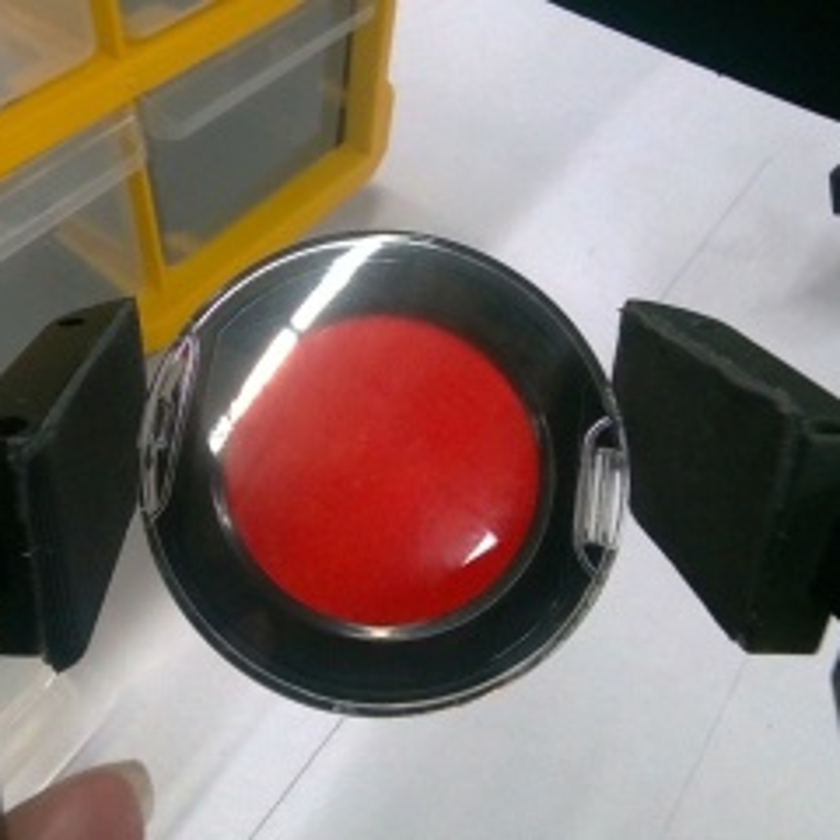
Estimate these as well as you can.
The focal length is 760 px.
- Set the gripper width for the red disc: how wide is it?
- 36 millimeters
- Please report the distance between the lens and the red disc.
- 90 millimeters
